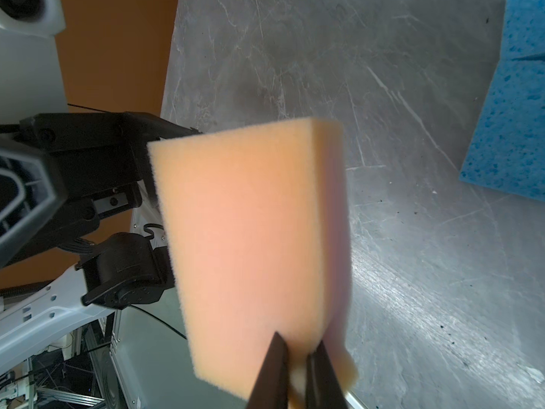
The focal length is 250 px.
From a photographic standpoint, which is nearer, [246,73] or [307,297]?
[307,297]

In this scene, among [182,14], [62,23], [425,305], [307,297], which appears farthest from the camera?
[182,14]

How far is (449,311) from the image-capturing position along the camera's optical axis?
191mm

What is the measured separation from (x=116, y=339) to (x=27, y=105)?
826 mm

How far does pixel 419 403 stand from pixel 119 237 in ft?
1.268

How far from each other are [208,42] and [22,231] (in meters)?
0.408

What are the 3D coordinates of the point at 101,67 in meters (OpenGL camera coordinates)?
(-0.326, 0.250, -0.520)

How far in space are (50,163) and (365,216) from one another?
8.68 inches

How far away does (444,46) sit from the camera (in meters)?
0.185

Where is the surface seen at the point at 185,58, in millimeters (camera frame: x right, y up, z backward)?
(-156, 250, -475)

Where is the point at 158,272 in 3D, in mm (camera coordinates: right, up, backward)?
(-161, -90, -387)

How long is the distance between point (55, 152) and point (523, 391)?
0.331 metres

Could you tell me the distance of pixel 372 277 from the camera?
0.235 m

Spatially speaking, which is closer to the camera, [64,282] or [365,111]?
[365,111]

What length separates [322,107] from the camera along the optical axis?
0.268m

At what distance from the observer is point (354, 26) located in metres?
0.238

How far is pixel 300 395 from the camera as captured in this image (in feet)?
0.259

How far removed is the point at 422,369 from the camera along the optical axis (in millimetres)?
207

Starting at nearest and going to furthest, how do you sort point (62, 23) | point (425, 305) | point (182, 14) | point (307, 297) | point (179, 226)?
point (307, 297) < point (179, 226) < point (62, 23) < point (425, 305) < point (182, 14)

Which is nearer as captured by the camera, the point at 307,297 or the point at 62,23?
the point at 307,297

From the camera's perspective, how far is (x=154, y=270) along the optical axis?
37.8 cm

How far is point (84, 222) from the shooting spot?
16.9cm

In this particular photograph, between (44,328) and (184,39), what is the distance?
45.6 centimetres
